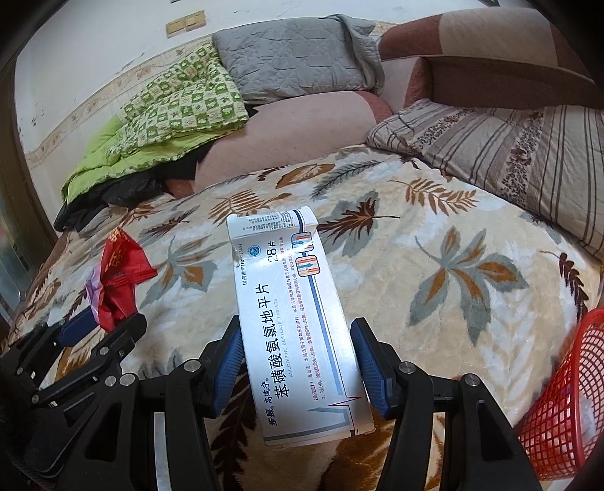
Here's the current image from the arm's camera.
[request] Hey, how wide's the flattened white medicine box seen at (298, 321)?
a) 23 millimetres b) 11 millimetres c) 49 millimetres d) 103 millimetres
[reply] c
